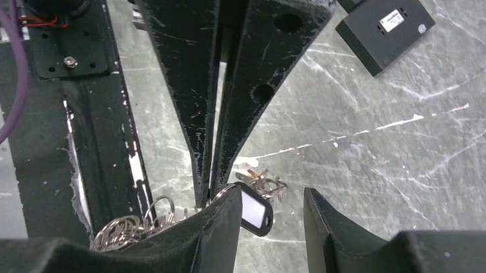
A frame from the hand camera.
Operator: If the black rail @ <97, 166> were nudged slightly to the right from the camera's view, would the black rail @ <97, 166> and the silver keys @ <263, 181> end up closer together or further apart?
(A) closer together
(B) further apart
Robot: (A) closer together
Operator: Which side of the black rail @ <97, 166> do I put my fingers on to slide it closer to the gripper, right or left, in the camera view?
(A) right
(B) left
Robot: (B) left
